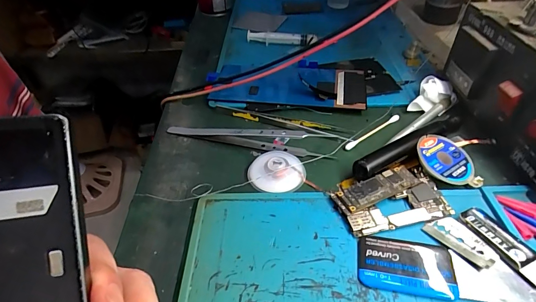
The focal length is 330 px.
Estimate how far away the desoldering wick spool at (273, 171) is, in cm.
26.0
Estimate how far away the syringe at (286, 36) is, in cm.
43.6
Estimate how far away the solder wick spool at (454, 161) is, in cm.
25.4
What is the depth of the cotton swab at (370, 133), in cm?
29.6
